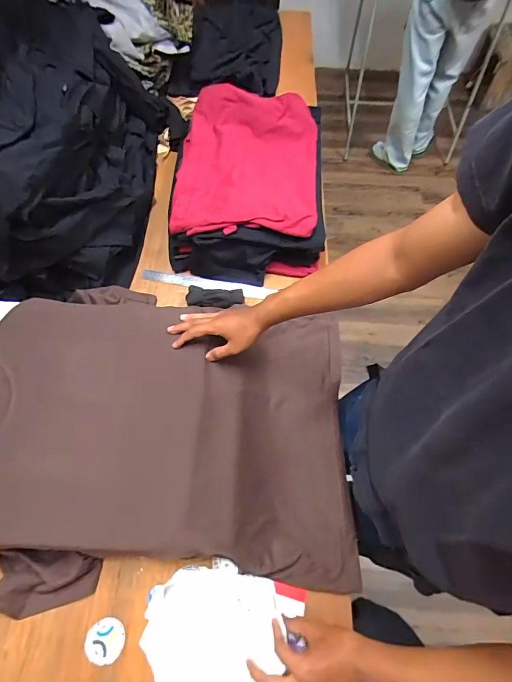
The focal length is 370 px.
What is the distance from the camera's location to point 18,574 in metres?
0.586

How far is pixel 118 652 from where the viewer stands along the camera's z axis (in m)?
0.568

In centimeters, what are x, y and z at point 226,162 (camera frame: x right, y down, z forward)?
(-7.4, -45.0, 94.1)

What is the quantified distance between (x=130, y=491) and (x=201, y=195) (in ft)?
2.140

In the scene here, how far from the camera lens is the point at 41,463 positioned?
1.879ft

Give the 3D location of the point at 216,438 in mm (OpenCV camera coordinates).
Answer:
(-66, 163, 626)

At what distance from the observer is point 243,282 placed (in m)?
0.874

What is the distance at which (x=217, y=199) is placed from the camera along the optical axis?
86.4cm

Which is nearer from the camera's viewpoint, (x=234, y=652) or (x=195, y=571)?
(x=234, y=652)

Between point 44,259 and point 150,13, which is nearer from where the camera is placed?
point 44,259

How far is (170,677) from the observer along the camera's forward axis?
0.508 meters

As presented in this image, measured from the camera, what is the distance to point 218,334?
0.650 meters

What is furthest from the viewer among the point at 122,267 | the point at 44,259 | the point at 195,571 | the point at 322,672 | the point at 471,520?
the point at 122,267

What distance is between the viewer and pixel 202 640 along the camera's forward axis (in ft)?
1.770

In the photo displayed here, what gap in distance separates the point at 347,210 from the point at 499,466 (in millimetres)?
1945

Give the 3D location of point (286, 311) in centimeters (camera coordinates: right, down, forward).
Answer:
(4.8, -4.7, 58.2)

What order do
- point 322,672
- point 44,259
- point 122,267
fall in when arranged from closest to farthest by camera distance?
point 322,672, point 44,259, point 122,267

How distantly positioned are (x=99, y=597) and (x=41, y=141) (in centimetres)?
77.6

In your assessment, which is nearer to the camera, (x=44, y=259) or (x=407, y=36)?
(x=44, y=259)

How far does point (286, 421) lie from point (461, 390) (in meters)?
0.424

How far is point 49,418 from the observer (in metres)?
0.608

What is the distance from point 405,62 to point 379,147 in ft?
1.844

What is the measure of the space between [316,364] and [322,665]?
47.2 cm
